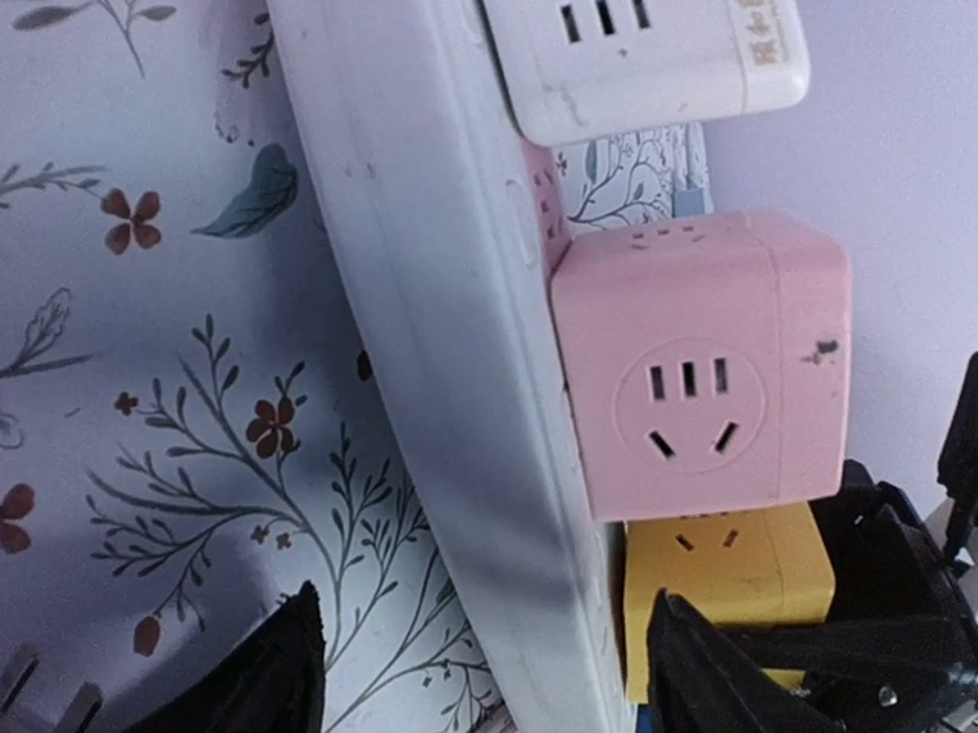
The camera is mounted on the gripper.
1. With image x growing to the right, if the target is the white socket strip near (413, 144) and the gripper is at the adapter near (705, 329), is the error (target x minus gripper x) negative or positive?
negative
2. Which way would a fan aimed from the white socket strip at the adapter push the air, right or left as seen by the camera?
right
3. Reading the image line by line, starting at the top like a page of text, which of the white socket strip or the adapter comes earlier?
the white socket strip
4. Using top-left origin pixel coordinates, which of the white socket strip or the adapter has the minimum vertical coordinate?
the white socket strip
